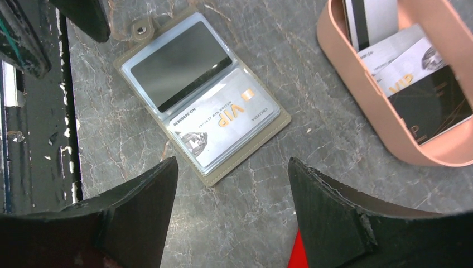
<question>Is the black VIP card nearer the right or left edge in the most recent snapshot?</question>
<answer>right</answer>
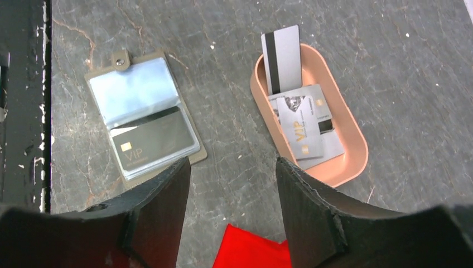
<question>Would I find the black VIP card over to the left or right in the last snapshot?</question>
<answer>left</answer>
